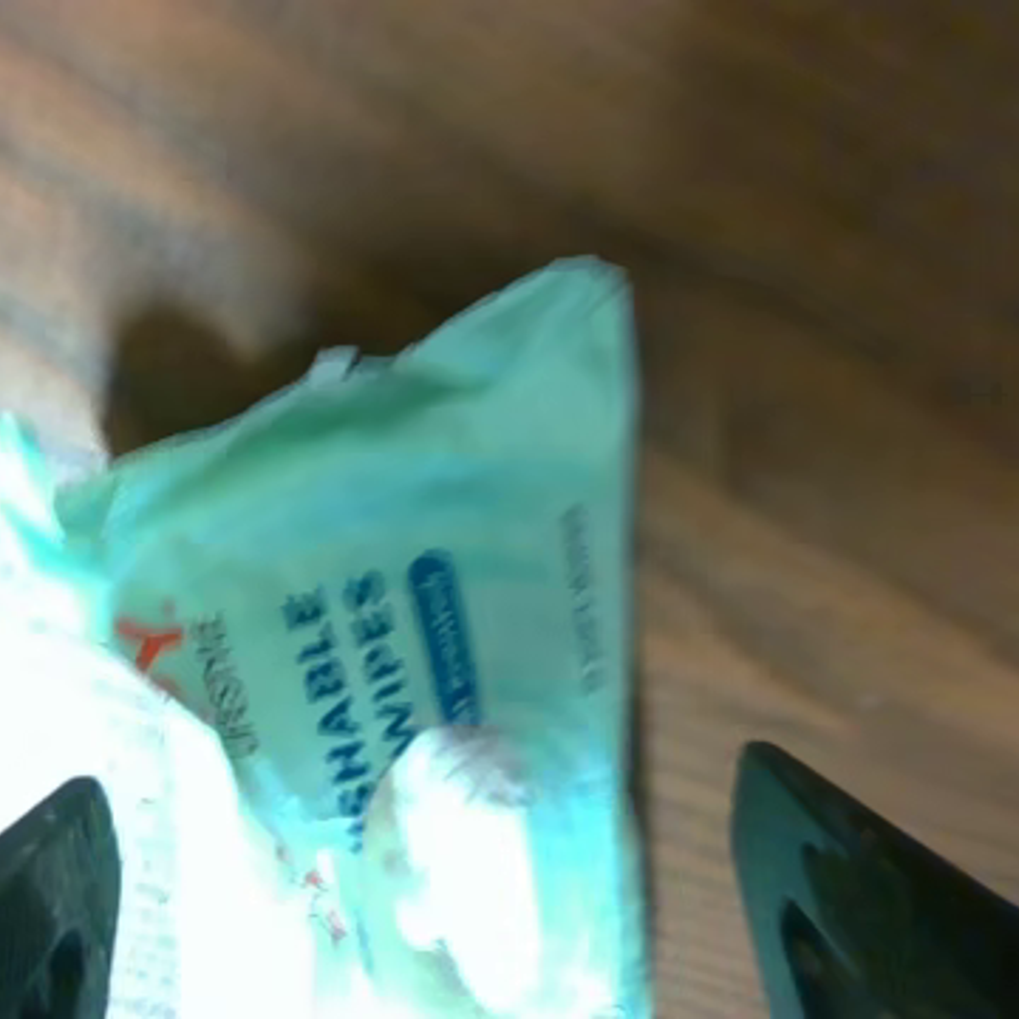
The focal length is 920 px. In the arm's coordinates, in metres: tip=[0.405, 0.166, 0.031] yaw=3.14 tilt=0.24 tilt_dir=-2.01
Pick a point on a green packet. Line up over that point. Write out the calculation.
Green packet: at (341, 561)
Going straight down, the gripper lands at: (388, 786)
Offset right in the image: about -0.005 m
Offset up in the image: about 0.026 m
Image right, in the arm's axes = (cos(yaw), sin(yaw)) = (cos(3.14), sin(3.14)) = (-1.000, 0.002)
Image up, in the arm's axes = (-sin(yaw), cos(yaw)) = (-0.002, -1.000)
Move = offset right * image right + offset up * image up = -0.005 * (-1.000, 0.002) + 0.026 * (-0.002, -1.000) = (0.005, -0.026) m
Target = tip + move = (0.405, 0.166) + (0.005, -0.026) = (0.410, 0.140) m
Distance to move = sqrt(0.005^2 + (-0.026)^2) = 0.026 m
Already lined up (within 0.02 m)? 0.026 >= 0.02, so no
